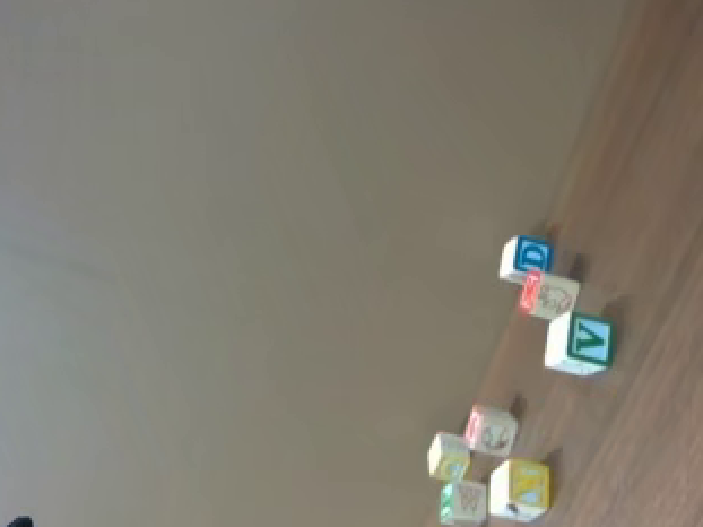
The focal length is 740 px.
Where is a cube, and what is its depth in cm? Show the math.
Position in the image: (577, 333)
Edges: (548, 339), (611, 349)
Span in pixels = √((611 − 548)² + (349 − 339)²) = 64 px
Actual span ≈ 3.7 cm
Distance = focal length × actual span / span in pixels = 740 × 3.7 / 64 = 42.8 cm
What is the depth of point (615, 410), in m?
0.413
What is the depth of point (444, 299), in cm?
62.9
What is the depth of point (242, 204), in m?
0.583
